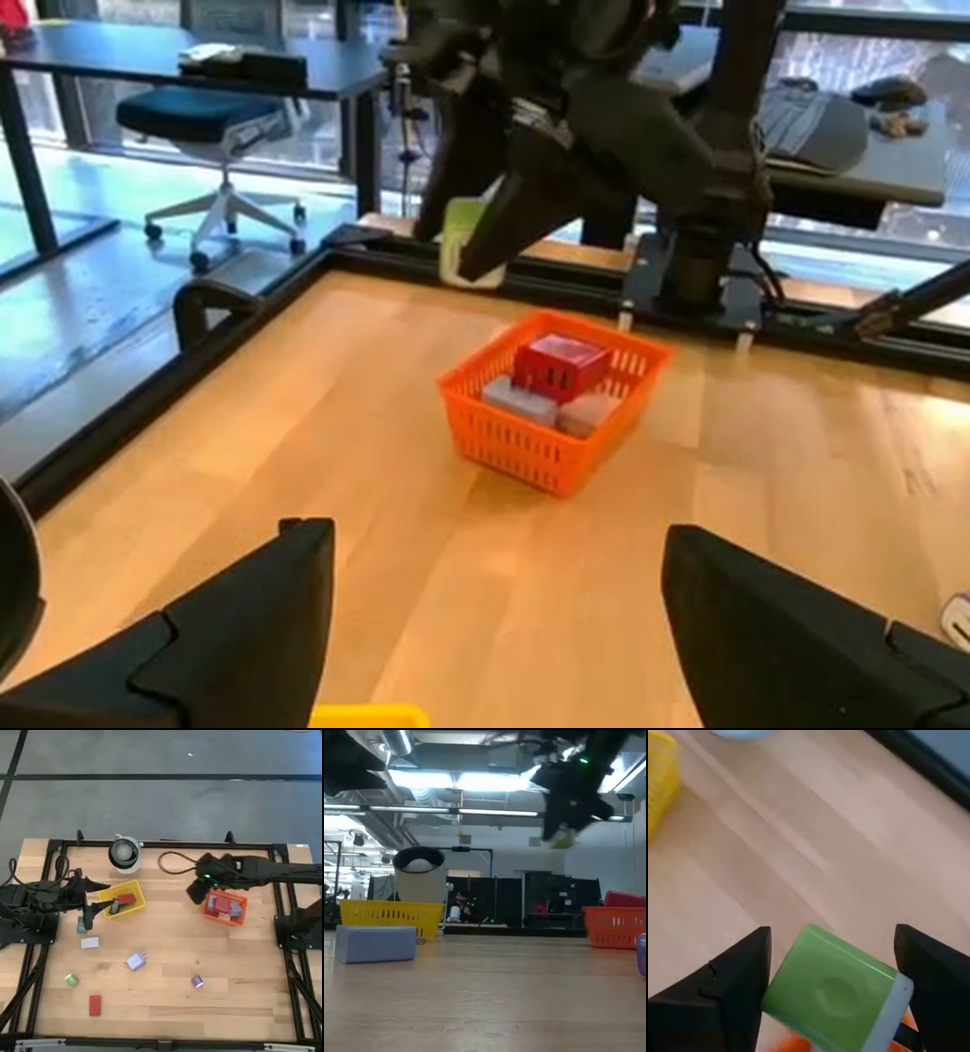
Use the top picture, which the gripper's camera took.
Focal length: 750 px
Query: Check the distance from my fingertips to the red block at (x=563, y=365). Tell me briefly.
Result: Measured at the fingertips, my distance to the red block at (x=563, y=365) is 39.7 cm.
